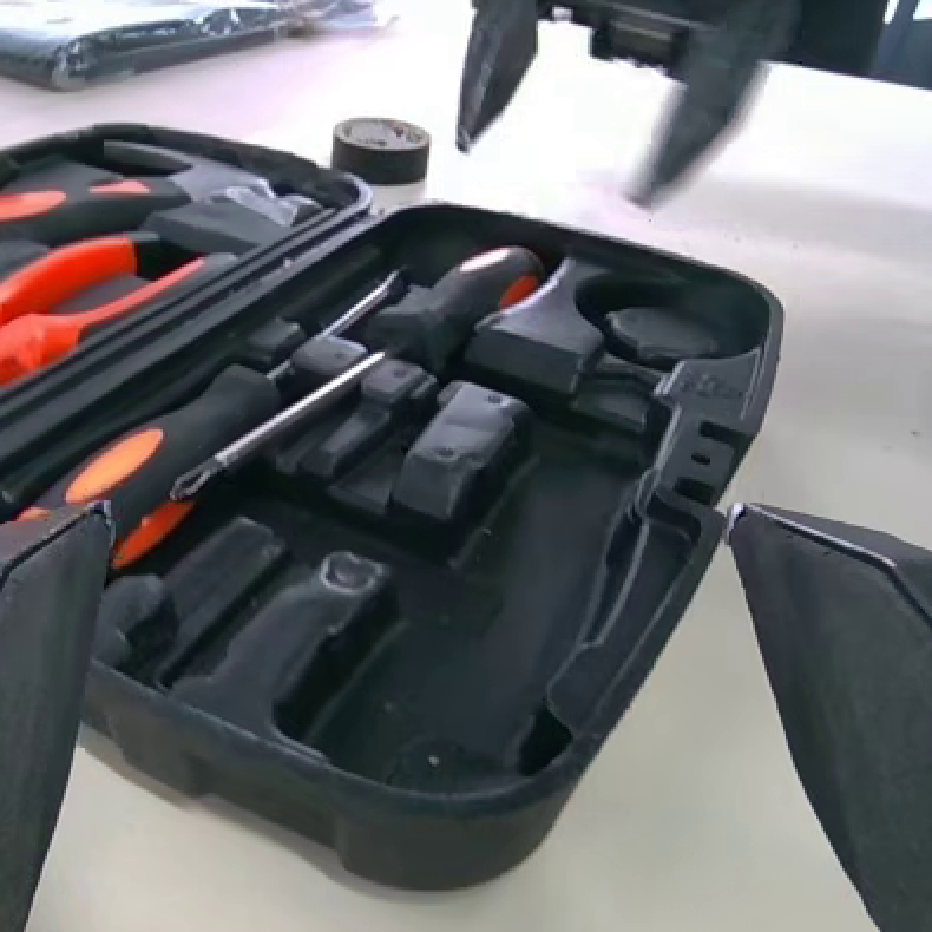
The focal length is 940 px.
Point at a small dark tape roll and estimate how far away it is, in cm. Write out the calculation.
Pixel: (378, 149)
Endpoints: (331, 152), (428, 152)
Span in pixels = 428 - 331 = 97 px
Actual span: about 4.7 cm
Distance = focal length * actual span / span in pixels = 940 * 4.7 / 97 = 45.5 cm
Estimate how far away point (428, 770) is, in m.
0.163
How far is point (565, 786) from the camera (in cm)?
14.7
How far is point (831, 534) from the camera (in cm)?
8.7
